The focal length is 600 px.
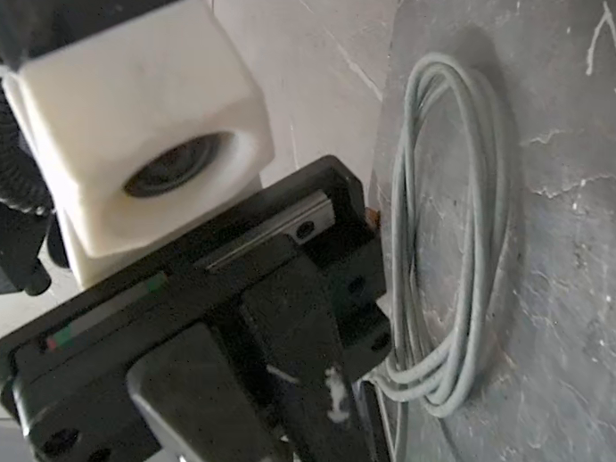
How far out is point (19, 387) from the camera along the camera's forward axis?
143 millimetres

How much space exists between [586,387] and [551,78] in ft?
0.379

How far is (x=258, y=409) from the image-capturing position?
138 mm

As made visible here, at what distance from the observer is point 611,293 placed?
0.197m

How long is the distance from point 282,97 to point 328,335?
1.775 feet

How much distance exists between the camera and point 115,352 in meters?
0.144

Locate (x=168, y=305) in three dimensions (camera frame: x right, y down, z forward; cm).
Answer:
(-3.3, 1.6, 15.0)

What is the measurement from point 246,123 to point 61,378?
8.1 cm

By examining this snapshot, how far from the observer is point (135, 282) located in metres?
0.157

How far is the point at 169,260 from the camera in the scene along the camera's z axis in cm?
16.0

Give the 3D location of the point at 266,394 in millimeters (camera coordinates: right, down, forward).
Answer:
(-9, 34, 143)

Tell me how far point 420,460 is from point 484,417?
115 mm

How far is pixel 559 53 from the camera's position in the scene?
234 mm

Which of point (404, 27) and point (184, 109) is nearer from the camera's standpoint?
point (184, 109)

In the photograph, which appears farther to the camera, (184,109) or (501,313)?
(501,313)

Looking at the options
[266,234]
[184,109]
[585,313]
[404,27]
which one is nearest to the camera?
[184,109]

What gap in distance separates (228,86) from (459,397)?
0.893 ft

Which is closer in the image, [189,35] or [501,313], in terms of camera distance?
[189,35]

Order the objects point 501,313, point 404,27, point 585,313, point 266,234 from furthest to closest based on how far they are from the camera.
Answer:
point 404,27 > point 501,313 > point 585,313 > point 266,234

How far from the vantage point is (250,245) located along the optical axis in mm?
162

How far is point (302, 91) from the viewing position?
0.655 m

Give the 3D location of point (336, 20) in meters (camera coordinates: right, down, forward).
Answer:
(0.031, -0.212, 0.620)
